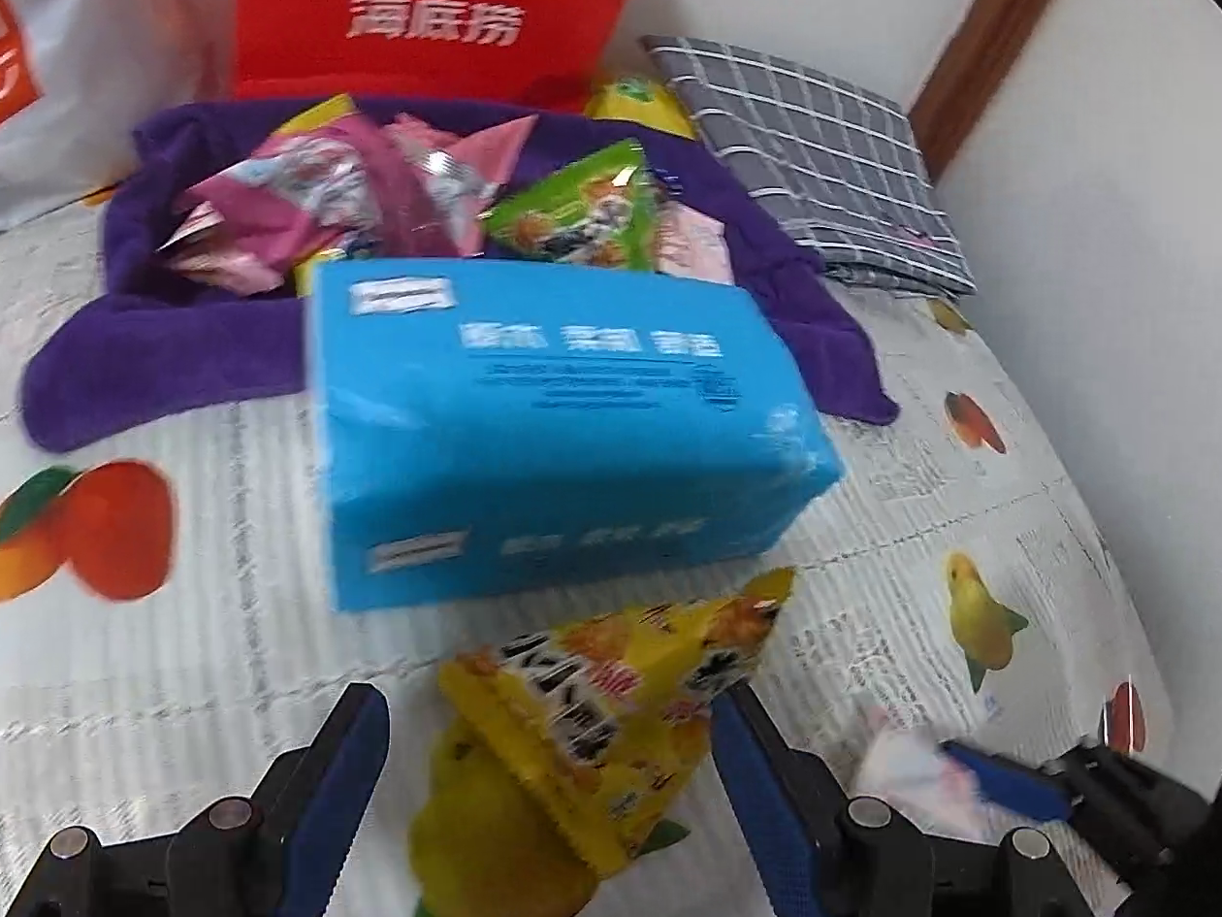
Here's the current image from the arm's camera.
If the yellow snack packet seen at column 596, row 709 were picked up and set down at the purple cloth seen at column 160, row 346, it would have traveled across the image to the left.
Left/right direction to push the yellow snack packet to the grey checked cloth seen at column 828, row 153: right.
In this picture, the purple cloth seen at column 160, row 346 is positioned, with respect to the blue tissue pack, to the left.
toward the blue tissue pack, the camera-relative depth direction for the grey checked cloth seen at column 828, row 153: closer
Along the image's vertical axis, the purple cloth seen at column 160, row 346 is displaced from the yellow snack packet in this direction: up.
